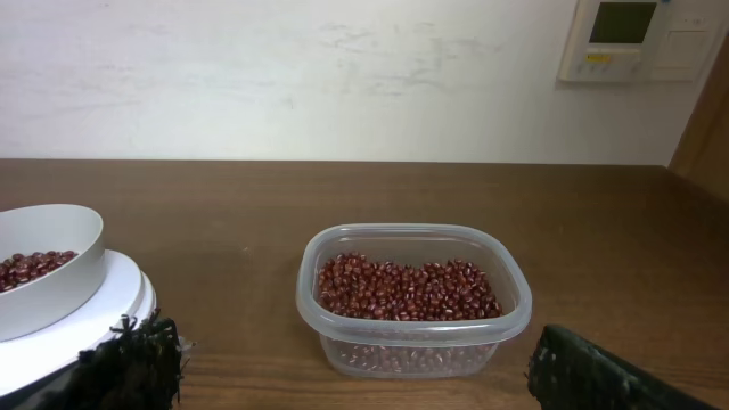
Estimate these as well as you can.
From the wrist cam's point of view, where is the bowl seen at 436,349 relative to the gripper's aim, horizontally and vertically? Reply in plain English. Answer: Move 4.9 cm right and 11.7 cm down.
Would the hand remain short of the bowl seen at 436,349 following a 6 cm forward move along its axis? (Y/N) Answer: Y.
